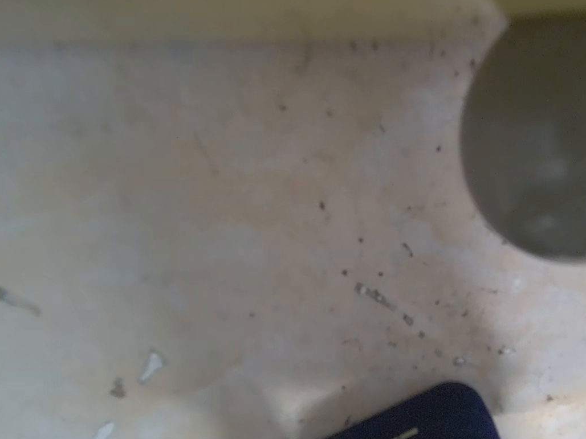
Q1. In terms of distance to the camera, which is greater: the surface at (108, 101) or the surface at (258, 426)? Tell me briefly.
A1. The surface at (258, 426) sits farther back.

Q2. i need the depth for the surface at (515, 437)
Report lengths in cm. Tell me briefly.
A2. Looks like 9.1 cm.

Q3. Tell me the distance between the camera and the surface at (329, 396). Report lengths in cm. Tell me briefly.
A3. Around 8.8 cm.

Q4. Say the depth of the surface at (280, 248). Report lengths in cm. Tell me briefly.
A4. Around 7.8 cm.

Q5. How far apart are the surface at (379, 304) and the surface at (212, 320) in real space, point to point? Report lengths in cm. Tell me briefly.
A5. Just about 3.4 cm.

